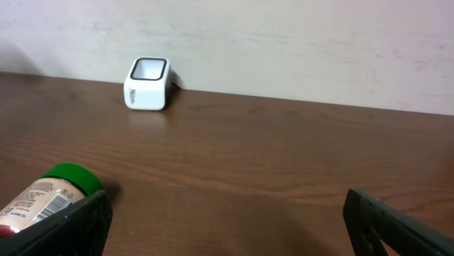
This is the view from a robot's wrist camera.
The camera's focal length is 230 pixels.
Find the left/right offset of the white barcode scanner relative to the tips of the gripper.
left: 16.6cm
What is the projected distance from the fingertips to the white barcode scanner along the approach direction?
~40.4cm
